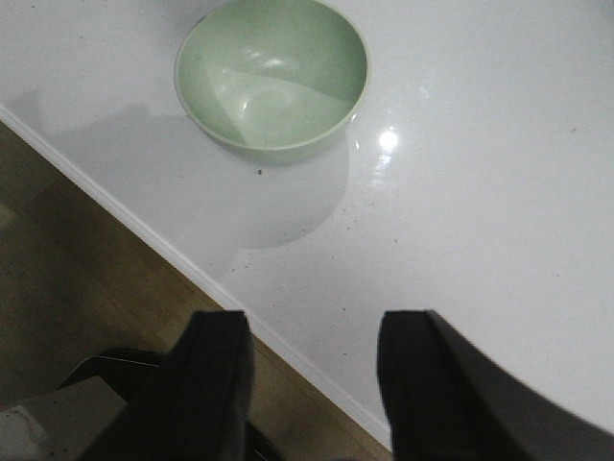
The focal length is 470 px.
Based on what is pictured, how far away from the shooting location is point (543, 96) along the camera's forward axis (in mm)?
382

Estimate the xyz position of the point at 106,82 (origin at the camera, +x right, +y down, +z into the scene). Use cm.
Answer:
(-16.5, -11.4, 39.8)

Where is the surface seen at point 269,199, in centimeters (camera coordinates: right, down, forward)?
(-2.6, -1.5, 35.2)

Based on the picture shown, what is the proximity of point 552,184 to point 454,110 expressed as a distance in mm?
92

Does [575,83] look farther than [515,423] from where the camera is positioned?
Yes

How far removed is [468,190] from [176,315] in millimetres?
890

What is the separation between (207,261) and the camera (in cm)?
33.4

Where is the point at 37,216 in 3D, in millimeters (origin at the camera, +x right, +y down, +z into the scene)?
(-674, -7, 1207)

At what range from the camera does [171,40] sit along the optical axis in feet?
1.36

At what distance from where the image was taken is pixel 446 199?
349 millimetres

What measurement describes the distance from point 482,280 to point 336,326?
105 millimetres

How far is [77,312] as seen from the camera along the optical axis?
110.8cm

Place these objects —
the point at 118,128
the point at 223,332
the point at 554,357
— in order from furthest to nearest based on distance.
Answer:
the point at 118,128
the point at 554,357
the point at 223,332

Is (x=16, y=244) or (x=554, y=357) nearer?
(x=554, y=357)

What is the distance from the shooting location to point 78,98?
392 mm

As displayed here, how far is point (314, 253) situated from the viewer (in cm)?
33.5

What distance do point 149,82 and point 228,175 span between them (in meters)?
0.11

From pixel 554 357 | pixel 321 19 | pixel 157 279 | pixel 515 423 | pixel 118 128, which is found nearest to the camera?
pixel 515 423

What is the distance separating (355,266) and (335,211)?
4.4 centimetres

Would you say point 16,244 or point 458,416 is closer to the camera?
point 458,416

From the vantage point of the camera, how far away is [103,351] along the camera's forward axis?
41.44 inches

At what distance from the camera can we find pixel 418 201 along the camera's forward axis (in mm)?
349

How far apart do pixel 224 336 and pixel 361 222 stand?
0.829 feet
